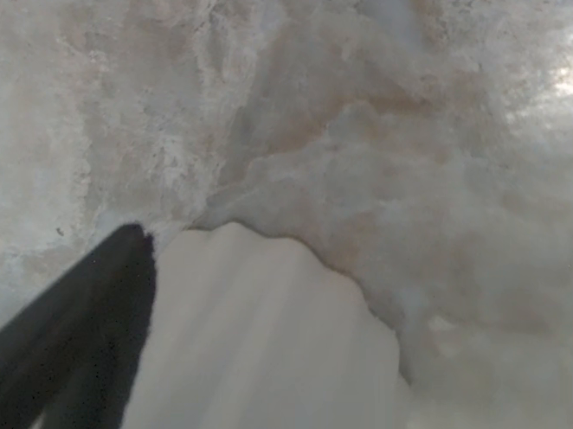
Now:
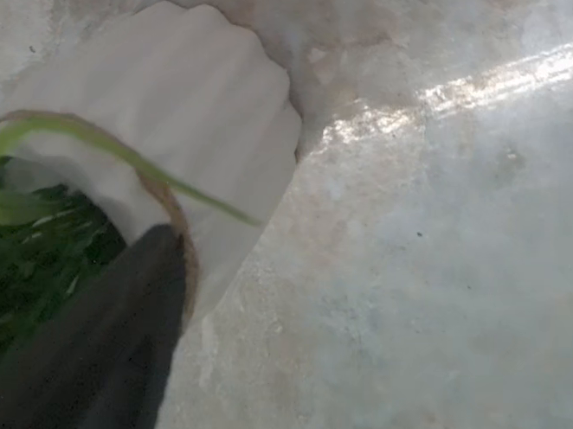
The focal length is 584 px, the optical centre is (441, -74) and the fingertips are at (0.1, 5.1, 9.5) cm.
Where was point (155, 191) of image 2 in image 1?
out of view
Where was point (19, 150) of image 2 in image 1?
out of view
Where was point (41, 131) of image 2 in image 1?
out of view
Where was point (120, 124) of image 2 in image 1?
out of view
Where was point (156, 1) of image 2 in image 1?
[225, 220]
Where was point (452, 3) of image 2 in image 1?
out of view
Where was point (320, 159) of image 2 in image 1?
out of view
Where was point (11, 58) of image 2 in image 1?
[33, 234]
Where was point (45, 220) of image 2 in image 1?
out of view
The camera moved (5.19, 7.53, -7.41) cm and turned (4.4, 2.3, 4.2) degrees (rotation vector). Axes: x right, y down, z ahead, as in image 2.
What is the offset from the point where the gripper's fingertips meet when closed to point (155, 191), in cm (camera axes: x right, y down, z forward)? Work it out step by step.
Match in image 1: out of view, so can't triangulate
Depth ~ 17.3 cm
Right of the camera ~ -8.4 cm
Down from the camera ~ 7.3 cm
Offset = (right, down, depth) - fingertips = (-8.4, 7.3, 17.3) - (0.1, 5.1, 9.5) = (-8.5, 2.2, 7.8) cm
Would the fingertips close on that exact spot? no
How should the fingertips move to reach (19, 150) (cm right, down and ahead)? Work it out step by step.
Match in image 1: out of view, so can't triangulate
Depth ~ 16.8 cm
Right of the camera ~ -12.1 cm
Down from the camera ~ 6.0 cm
Offset = (right, down, depth) - fingertips = (-12.1, 6.0, 16.8) - (0.1, 5.1, 9.5) = (-12.2, 0.9, 7.3) cm
Would the fingertips close on that exact spot? no
